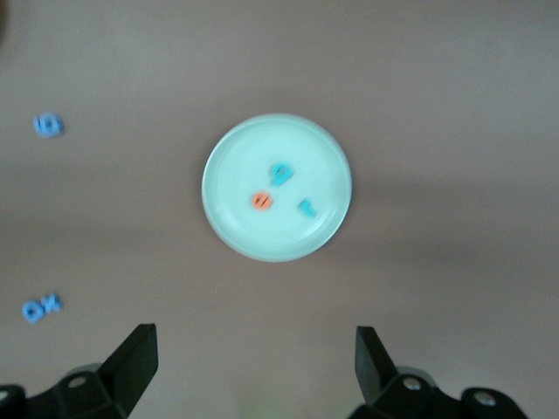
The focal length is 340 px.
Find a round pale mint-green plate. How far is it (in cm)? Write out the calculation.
Pixel: (282, 156)
Edges: (202, 188), (350, 188)
Size in pixels = 350 − 202 = 148 px
Real size ≈ 19.8 cm
Depth = focal length × real size / size in pixels = 340 × 19.8 / 148 = 45.5 cm
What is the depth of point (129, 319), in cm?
54.7
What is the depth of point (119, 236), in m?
0.504
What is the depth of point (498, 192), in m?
0.471
